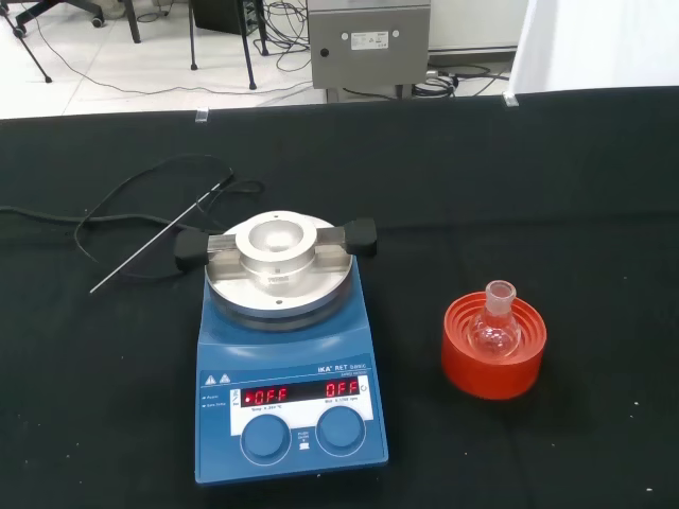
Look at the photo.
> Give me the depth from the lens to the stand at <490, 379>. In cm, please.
59.0 cm
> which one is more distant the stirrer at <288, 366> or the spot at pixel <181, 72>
the spot at pixel <181, 72>
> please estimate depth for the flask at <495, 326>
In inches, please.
23.5 in
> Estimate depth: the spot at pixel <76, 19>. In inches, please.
134.9 in
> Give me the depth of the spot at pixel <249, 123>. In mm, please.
1017 mm
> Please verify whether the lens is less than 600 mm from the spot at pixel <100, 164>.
no
